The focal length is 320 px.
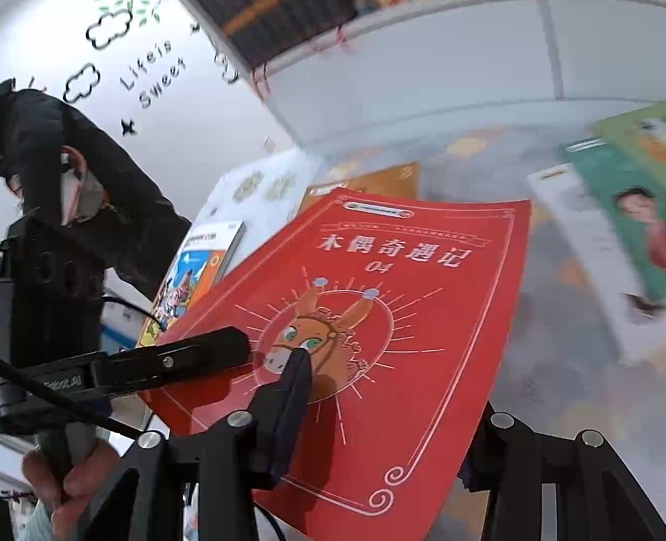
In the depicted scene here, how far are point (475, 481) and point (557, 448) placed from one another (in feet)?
0.077

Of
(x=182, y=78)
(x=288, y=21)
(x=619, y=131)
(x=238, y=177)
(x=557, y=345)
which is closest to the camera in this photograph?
(x=557, y=345)

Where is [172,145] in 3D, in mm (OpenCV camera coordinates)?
(-860, -650, 1424)

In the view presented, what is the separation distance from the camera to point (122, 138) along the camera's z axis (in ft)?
3.966

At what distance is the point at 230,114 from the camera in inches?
65.73

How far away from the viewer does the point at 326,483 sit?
8.2 cm

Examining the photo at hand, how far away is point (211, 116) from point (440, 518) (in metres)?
1.931

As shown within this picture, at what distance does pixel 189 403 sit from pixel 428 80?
497 mm

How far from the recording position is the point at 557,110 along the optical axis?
32.4 cm

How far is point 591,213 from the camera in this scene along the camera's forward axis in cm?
22.9

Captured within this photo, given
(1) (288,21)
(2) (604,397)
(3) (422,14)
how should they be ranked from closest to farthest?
(2) (604,397) → (3) (422,14) → (1) (288,21)

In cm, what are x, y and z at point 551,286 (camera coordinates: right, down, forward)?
(18.7, 1.3, 22.5)

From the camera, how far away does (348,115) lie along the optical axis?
51.7 centimetres

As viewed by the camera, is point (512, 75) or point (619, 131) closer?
point (619, 131)

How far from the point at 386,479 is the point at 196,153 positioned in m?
1.802

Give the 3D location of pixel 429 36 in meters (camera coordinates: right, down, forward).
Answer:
(0.126, -0.332, 0.341)

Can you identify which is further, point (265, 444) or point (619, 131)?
point (619, 131)

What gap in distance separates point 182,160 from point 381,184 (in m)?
1.488

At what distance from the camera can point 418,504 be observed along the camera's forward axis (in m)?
0.067

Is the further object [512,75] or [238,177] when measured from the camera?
[238,177]

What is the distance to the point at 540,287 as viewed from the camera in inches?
9.10

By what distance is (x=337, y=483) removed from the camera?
0.081m
